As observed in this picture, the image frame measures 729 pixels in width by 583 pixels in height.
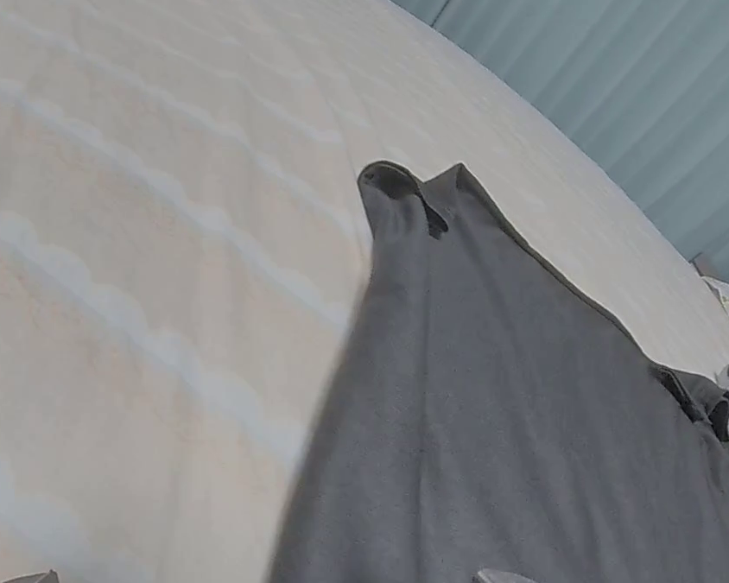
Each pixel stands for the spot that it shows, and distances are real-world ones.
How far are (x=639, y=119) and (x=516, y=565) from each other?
168.5 centimetres

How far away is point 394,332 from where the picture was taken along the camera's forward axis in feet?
0.700

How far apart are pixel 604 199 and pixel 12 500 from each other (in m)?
1.062

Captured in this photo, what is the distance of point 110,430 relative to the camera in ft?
0.403

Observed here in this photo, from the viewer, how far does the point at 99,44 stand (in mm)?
263

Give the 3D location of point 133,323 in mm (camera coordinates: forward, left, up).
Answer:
(152, 85, -10)

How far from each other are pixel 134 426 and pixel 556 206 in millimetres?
591

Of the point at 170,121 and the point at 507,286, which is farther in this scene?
the point at 507,286

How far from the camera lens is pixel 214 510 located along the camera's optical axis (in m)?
0.128

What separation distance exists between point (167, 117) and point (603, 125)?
1616mm

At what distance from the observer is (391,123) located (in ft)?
1.413

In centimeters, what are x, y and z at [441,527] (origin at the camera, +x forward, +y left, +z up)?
(17.0, -3.5, -9.5)

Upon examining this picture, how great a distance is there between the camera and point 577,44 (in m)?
1.360

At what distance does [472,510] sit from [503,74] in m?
1.584

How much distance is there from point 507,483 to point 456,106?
555 millimetres

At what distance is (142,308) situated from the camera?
0.519 feet

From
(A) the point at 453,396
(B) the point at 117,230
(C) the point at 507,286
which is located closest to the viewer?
(B) the point at 117,230

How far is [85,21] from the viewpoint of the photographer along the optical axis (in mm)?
278

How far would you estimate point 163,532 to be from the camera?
0.114 metres

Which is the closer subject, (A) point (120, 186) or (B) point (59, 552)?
(B) point (59, 552)

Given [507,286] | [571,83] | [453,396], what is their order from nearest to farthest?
[453,396], [507,286], [571,83]

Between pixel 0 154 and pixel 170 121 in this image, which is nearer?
pixel 0 154

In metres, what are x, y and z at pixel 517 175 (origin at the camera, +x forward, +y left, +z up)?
(0.566, -0.193, 0.146)
